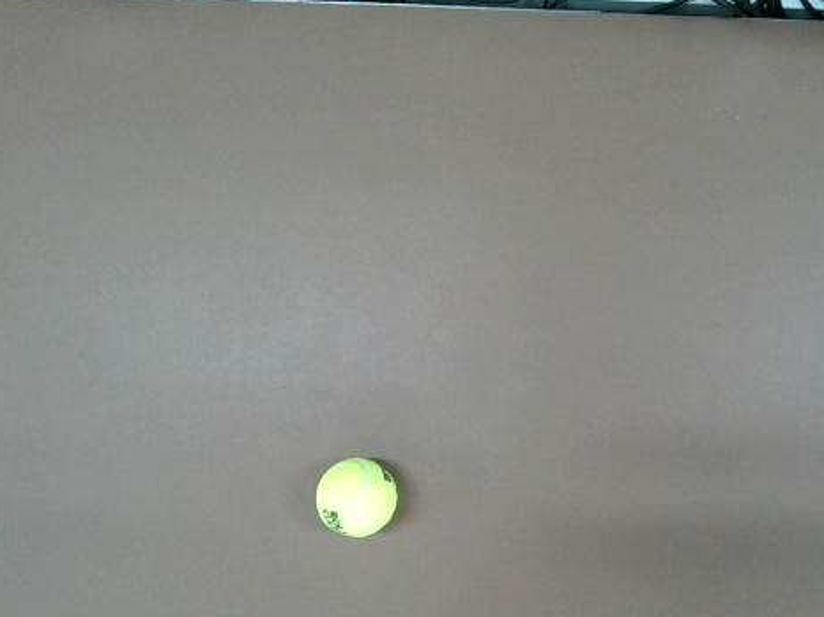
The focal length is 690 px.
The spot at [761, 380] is zero centimetres above the table.
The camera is sixty-three centimetres above the table.
